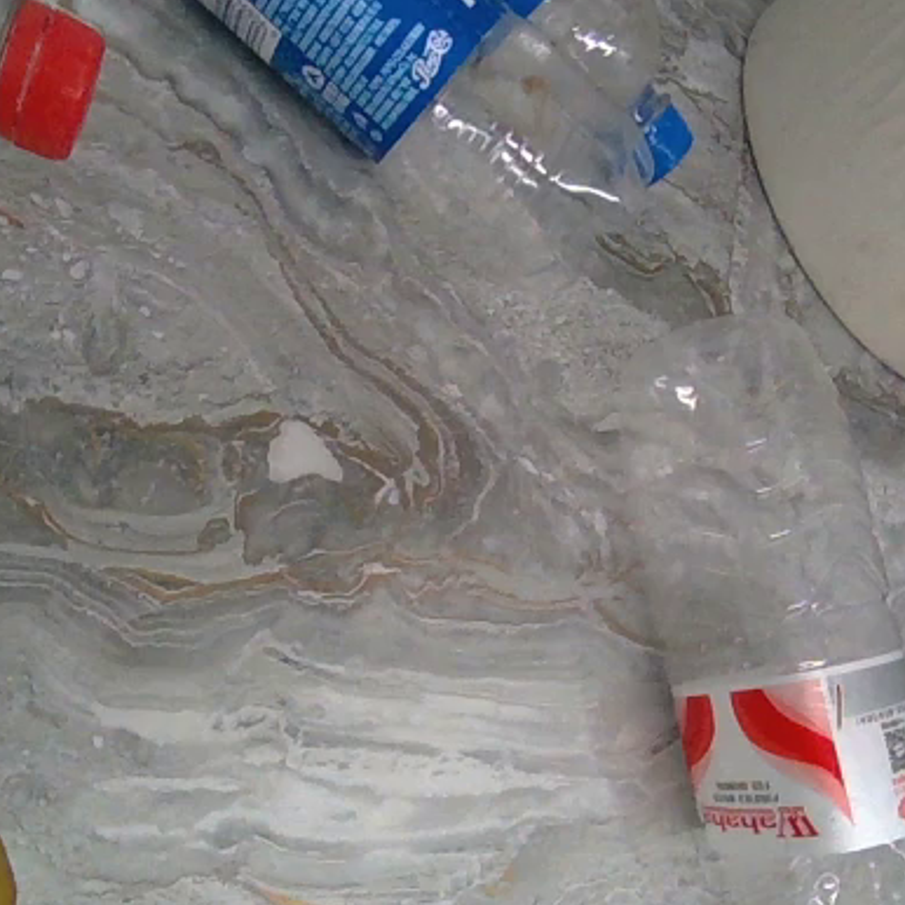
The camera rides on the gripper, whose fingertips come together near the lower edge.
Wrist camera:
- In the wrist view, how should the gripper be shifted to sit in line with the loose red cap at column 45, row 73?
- Left: 8.7 centimetres / up: 7.5 centimetres.
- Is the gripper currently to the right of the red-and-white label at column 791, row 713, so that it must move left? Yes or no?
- No.
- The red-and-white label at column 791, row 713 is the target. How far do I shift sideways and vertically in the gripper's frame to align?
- Right: 9.0 centimetres / down: 8.1 centimetres.
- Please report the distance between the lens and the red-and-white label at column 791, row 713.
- 24.9 centimetres.
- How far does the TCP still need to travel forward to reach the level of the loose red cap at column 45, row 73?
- 14.1 centimetres.
